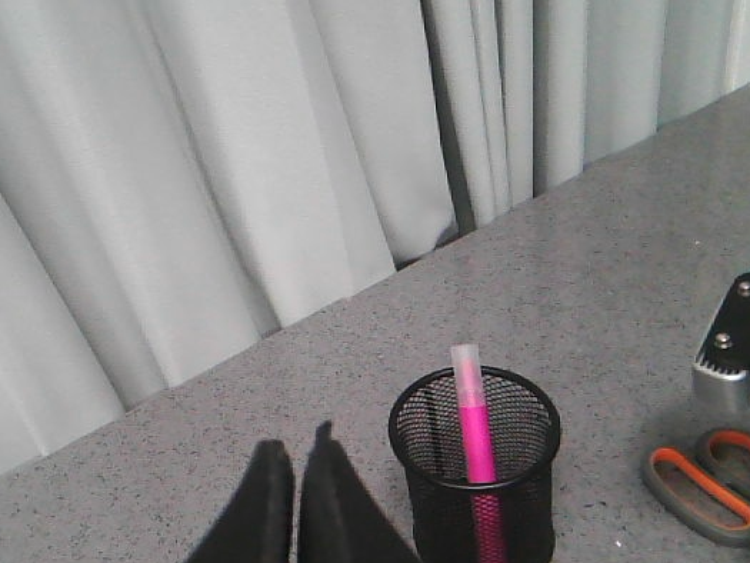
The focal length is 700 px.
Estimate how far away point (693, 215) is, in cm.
65.1
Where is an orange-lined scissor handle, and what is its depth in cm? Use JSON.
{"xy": [676, 479], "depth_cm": 42.9}
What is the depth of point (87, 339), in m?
0.56
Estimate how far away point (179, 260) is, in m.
0.55
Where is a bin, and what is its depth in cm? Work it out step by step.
Location: (526, 526)
Edges: (408, 487), (558, 450)
Span in pixels = √((558 - 408)² + (487 - 450)²) = 154 px
Real span ≈ 8.0 cm
Distance from the camera = focal length × real span / span in pixels = 700 × 8.0 / 154 = 36.4 cm
